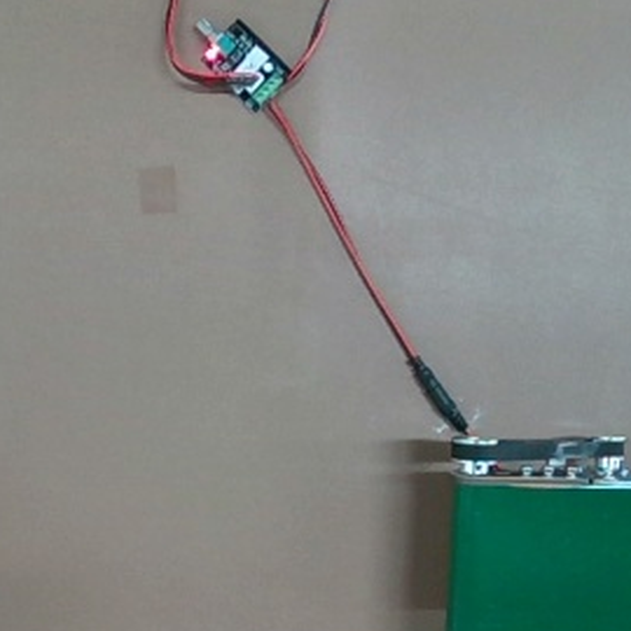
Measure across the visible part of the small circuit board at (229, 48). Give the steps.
Physical size ≈ 6.4 cm
Edge pixels: (203, 22), (274, 93)
Size in pixels = sqrt((274 - 203)^2 + (93 - 22)^2) = 100 px
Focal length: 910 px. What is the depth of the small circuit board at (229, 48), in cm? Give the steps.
Distance = focal length * physical size / size in pixels = 910 * 6.4 / 100 = 58.2 cm
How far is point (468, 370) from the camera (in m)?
0.611
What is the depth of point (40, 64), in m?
0.575
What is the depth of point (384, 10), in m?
0.584
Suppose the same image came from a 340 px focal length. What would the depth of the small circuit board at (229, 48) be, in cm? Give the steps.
Distance = focal length * physical size / size in pixels = 340 * 6.4 / 100 = 21.8 cm
